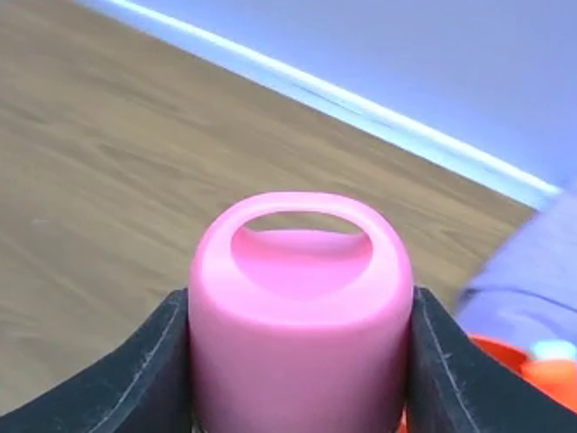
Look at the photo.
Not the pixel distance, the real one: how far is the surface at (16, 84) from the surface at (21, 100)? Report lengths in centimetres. 2.4 centimetres
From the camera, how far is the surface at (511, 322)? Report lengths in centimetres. 41.7 centimetres
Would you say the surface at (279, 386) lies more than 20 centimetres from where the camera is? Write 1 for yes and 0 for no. 0
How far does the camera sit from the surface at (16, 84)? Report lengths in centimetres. 63.0 centimetres
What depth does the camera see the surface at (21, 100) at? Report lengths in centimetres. 61.6 centimetres
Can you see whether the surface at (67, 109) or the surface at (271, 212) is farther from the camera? the surface at (67, 109)
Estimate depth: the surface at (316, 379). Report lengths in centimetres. 11.6 centimetres
